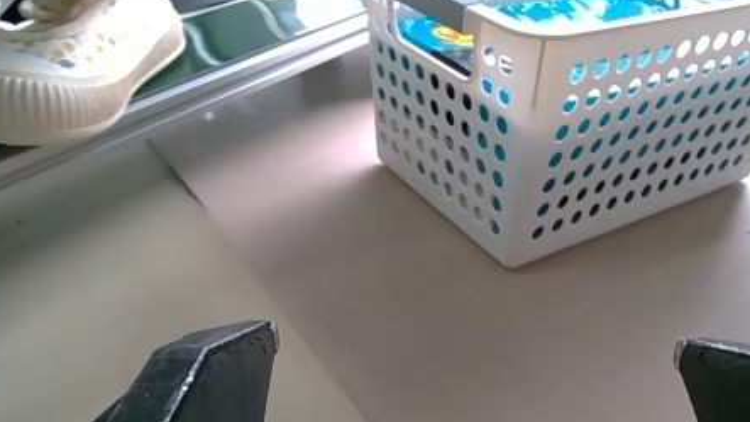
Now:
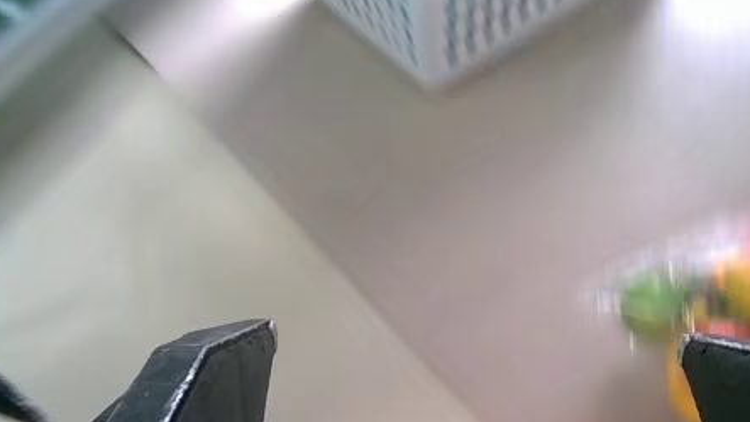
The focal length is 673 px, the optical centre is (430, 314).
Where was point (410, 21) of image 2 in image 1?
[502, 182]
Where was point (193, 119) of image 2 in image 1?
[235, 260]
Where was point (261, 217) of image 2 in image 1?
[299, 372]
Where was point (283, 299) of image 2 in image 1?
out of view
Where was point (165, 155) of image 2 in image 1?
[194, 291]
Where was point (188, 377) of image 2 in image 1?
on the gripper
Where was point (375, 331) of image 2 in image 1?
out of view
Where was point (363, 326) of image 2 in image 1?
out of view
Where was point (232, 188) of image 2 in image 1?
hidden
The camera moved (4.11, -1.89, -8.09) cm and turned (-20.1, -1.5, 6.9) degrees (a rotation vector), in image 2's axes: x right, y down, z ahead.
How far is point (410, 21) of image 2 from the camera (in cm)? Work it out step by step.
Same point in image 1: (502, 182)
Lens distortion: small
With the camera's turn undone = (502, 182) rotated by (20.1, 1.5, -6.9) degrees = (497, -105)
Disparity in y = -105 - 21 = -126 px
Pixels from centre = -105 - 314 = -419 px
Depth = (focal length * move down - pixels from centre * move ahead) / disparity = (673 * (-1.89) - (-419) * (-8.09)) / (-126) = (-1271.97 - 3389.71) / (-126) = -4661.68 / (-126) = 37.0 cm
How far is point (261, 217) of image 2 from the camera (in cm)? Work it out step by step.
Same point in image 1: (299, 372)
Lens distortion: small
With the camera's turn undone = (299, 372) rotated by (20.1, 1.5, -6.9) degrees = (307, 147)
Disparity in y = 147 - 217 = -70 px
Pixels from centre = 147 - 314 = -167 px
Depth = (focal length * move down - pixels from centre * move ahead) / disparity = (673 * (-1.89) - (-167) * (-8.09)) / (-70) = (-1271.97 - 1351.03) / (-70) = -2623 / (-70) = 37.5 cm
